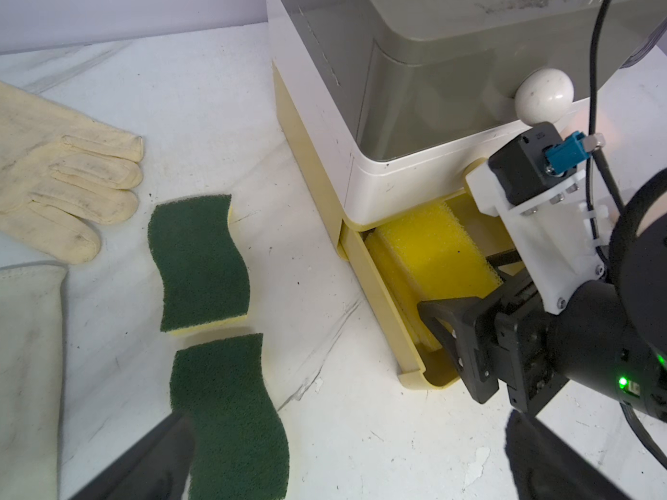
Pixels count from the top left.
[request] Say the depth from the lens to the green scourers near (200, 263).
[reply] 0.286 m
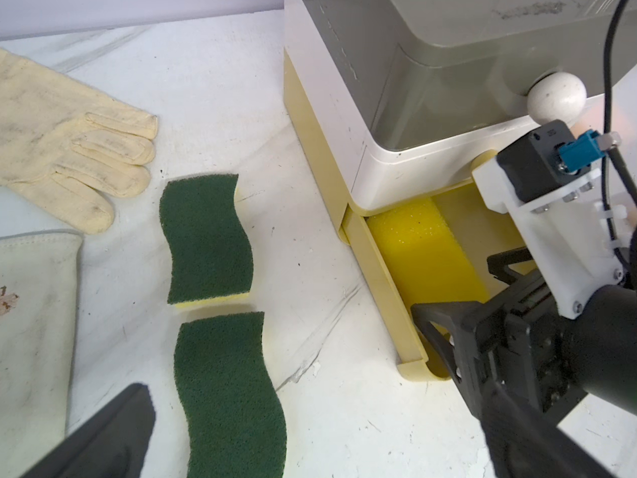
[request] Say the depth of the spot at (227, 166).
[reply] 0.360 m
